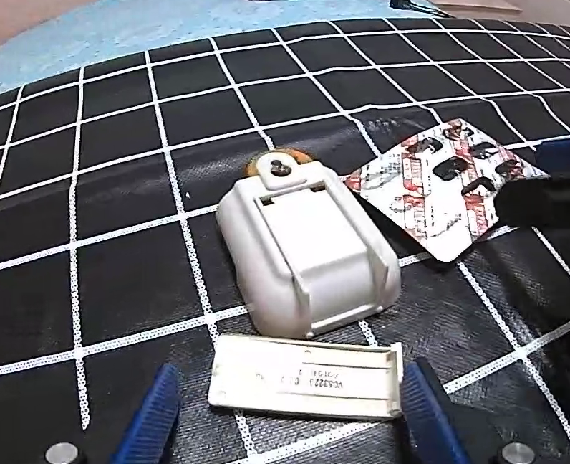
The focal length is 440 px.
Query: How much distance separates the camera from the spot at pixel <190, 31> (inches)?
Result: 43
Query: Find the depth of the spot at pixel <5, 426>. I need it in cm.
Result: 11
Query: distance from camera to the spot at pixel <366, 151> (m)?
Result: 0.21
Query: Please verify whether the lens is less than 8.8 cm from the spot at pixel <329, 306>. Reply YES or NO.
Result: NO
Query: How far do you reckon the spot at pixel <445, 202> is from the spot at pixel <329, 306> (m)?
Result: 0.07
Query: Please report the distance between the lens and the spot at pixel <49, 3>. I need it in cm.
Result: 137
